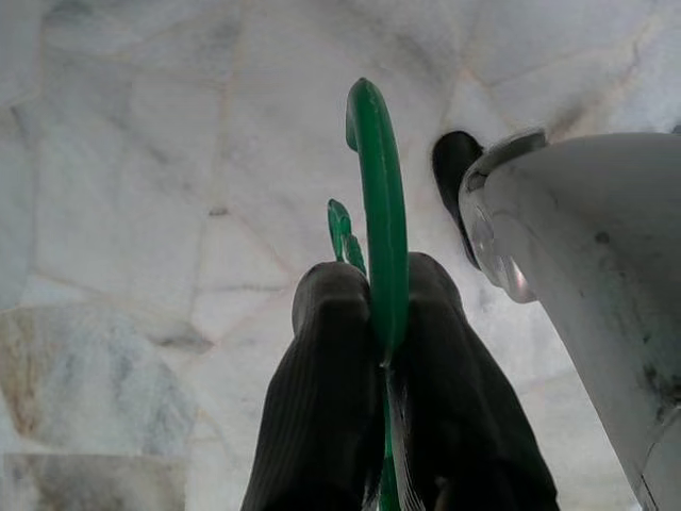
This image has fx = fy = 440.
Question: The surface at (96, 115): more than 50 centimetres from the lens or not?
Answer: Yes.

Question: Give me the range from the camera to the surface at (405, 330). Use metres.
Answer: Around 0.067 metres.

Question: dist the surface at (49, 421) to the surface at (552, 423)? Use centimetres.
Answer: Around 95.0 centimetres.

